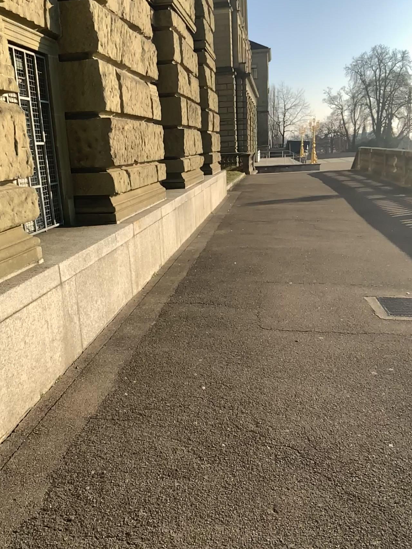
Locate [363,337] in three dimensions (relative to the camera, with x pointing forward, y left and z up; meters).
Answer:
(3.92, -1.19, -0.47)

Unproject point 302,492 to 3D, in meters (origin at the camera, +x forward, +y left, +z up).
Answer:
(2.24, -0.42, -0.94)

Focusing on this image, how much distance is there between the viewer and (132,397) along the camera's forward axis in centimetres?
306

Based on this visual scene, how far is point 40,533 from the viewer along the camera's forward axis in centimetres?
200

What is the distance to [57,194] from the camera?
4838 mm

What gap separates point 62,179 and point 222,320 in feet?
6.73

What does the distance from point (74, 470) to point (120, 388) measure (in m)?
0.83

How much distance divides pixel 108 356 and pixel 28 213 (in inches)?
45.5

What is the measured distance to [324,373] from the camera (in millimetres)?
3339

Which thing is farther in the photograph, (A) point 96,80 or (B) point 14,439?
(A) point 96,80

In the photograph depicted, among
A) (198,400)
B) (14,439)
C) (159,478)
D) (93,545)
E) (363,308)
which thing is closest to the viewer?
(93,545)

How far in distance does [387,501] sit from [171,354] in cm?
185

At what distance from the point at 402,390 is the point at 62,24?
4150 millimetres

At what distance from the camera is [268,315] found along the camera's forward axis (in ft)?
14.5

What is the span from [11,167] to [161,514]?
205 cm

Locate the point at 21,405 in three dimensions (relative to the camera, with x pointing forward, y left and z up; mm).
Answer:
(2808, 1015, -719)

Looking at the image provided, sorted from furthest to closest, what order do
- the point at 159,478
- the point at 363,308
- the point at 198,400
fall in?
1. the point at 363,308
2. the point at 198,400
3. the point at 159,478

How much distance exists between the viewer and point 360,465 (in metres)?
2.41

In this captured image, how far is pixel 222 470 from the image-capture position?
7.83 ft

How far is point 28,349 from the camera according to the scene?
9.45 ft

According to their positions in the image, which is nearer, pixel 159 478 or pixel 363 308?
pixel 159 478

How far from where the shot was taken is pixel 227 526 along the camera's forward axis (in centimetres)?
204

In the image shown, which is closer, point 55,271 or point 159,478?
point 159,478
